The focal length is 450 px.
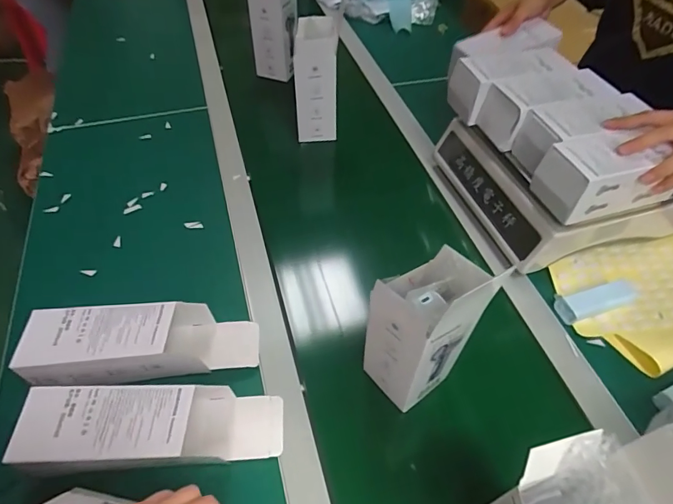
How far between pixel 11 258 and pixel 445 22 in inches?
63.61

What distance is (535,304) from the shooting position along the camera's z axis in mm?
617

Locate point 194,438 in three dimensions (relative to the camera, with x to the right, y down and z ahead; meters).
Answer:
(-0.155, 0.203, 0.487)

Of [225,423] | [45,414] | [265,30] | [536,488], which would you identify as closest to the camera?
[536,488]

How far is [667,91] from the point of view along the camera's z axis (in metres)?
0.759

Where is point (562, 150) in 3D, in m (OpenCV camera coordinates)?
(0.275, -0.123, 0.544)

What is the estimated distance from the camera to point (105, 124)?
86.2 centimetres

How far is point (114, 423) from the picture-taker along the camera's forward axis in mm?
429

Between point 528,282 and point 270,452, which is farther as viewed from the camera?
point 528,282

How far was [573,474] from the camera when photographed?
1.043ft

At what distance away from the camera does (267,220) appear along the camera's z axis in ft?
4.971

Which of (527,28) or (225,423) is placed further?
(527,28)

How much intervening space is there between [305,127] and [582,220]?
0.490 metres

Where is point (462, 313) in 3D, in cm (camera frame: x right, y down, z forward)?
(11.1, 5.4, 39.4)

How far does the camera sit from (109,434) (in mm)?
422

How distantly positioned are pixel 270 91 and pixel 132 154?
0.378 metres

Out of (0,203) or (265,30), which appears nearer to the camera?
(265,30)

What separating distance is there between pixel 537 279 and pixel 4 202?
1924 mm

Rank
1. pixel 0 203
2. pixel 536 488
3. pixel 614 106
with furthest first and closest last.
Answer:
1. pixel 0 203
2. pixel 614 106
3. pixel 536 488

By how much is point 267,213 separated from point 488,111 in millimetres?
949

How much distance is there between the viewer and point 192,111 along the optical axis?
2.968 feet

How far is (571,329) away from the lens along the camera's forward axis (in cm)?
58.8

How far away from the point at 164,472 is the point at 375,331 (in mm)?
268
